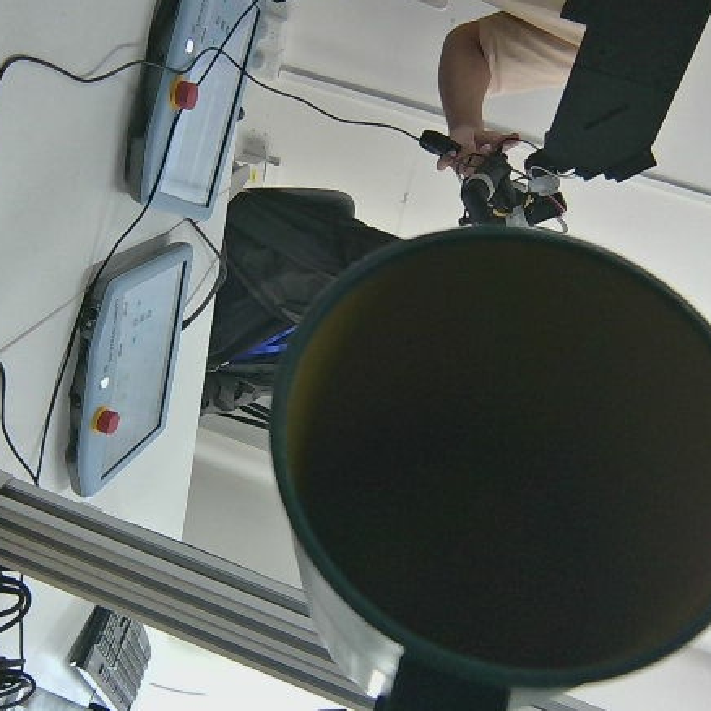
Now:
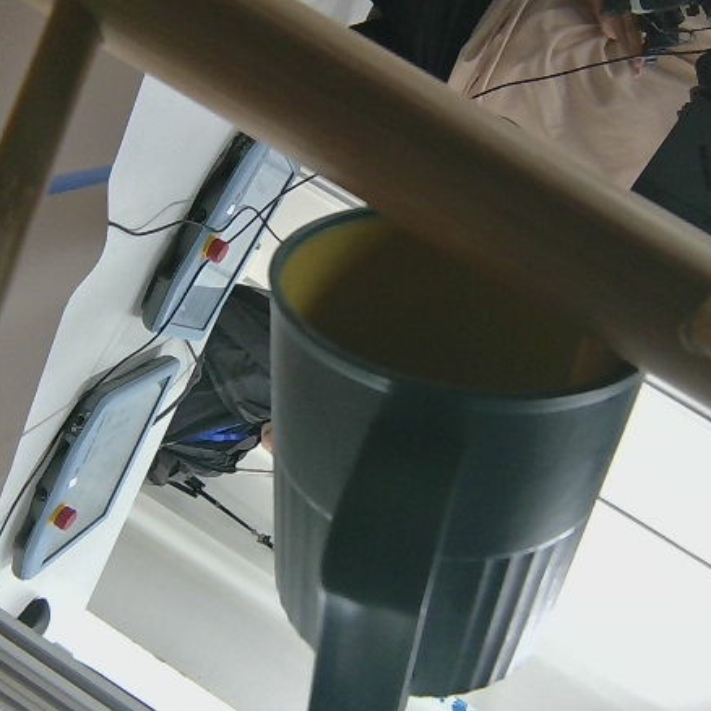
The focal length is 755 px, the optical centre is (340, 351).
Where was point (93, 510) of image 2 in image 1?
[145, 419]
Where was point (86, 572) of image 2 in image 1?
[168, 499]
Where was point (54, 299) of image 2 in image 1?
out of view
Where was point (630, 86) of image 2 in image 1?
out of view
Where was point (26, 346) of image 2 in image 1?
out of view
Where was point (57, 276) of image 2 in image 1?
out of view
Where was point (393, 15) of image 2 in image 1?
out of view
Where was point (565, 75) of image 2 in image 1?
out of view
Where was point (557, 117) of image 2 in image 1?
out of view
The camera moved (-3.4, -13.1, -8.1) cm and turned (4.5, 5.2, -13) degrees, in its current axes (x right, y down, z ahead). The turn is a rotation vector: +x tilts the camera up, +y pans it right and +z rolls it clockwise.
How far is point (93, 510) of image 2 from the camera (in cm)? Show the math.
Match in image 1: (145, 419)
Lens distortion: small
Without the rotation = (145, 419) rotated by (-4.5, -5.2, 13) degrees = (51, 426)
Disparity in y = 426 - 510 = -84 px
Pixels from centre = 426 - 351 = 75 px
Depth = (focal length × move down - pixels from centre × move ahead) / disparity = (755 × (-13.1) - 75 × (-8.1)) / (-84) = (-9890.5 - (-607.5)) / (-84) = -9283 / (-84) = 110.5 cm
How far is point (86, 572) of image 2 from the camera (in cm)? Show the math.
Match in image 1: (168, 499)
Lens distortion: small
Without the rotation = (168, 499) rotated by (-4.5, -5.2, 13) degrees = (54, 513)
Disparity in y = 513 - 572 = -59 px
Pixels from centre = 513 - 351 = 162 px
Depth = (focal length × move down - pixels from centre × move ahead) / disparity = (755 × (-13.1) - 162 × (-8.1)) / (-59) = (-9890.5 - (-1312.2)) / (-59) = -8578.3 / (-59) = 145.4 cm
